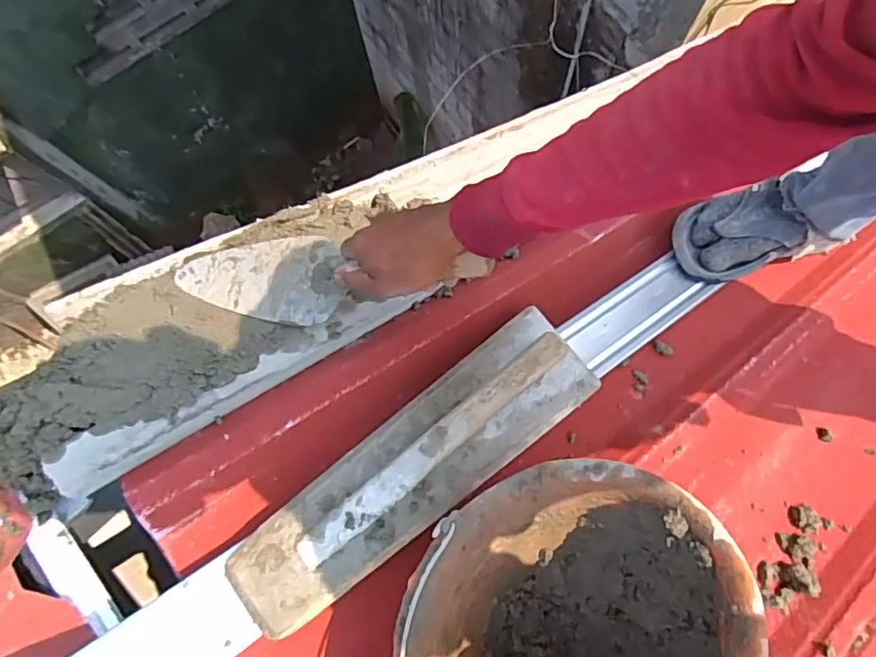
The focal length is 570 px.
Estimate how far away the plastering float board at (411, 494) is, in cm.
53.2
